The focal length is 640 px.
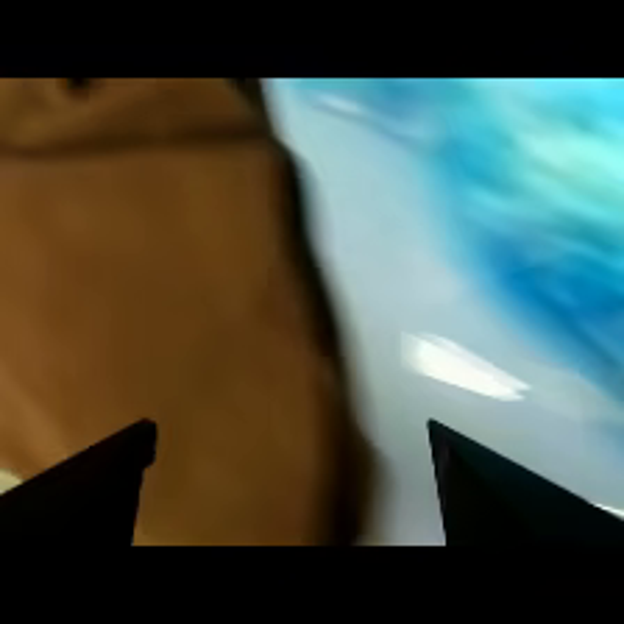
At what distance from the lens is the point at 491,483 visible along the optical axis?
0.128 m

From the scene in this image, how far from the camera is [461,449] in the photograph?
14.5 cm

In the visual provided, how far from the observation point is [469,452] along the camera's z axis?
14.3cm

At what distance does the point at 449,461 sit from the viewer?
5.83 inches

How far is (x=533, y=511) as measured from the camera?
11.6cm

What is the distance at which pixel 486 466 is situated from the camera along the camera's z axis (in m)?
0.135
